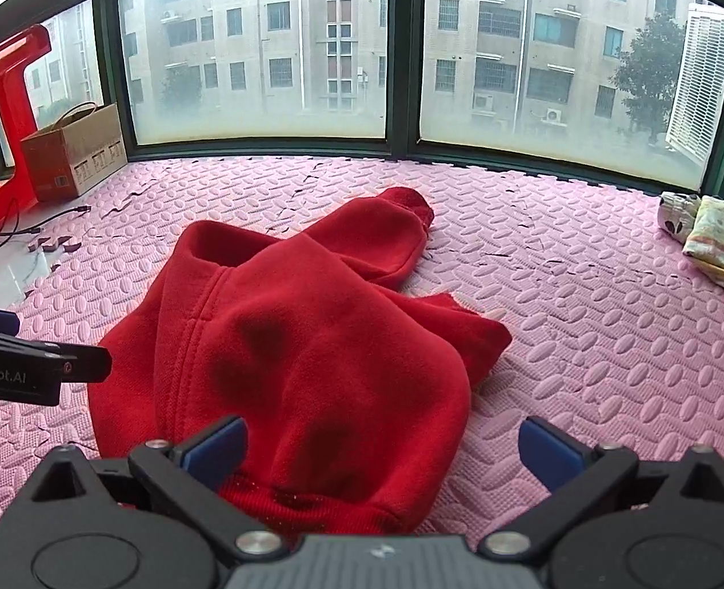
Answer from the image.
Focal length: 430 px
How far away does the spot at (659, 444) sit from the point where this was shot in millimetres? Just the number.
221
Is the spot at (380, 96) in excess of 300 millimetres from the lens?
yes
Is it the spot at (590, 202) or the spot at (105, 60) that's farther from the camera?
spot at (105, 60)
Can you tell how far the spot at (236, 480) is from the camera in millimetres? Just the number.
178
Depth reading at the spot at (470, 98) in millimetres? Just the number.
647
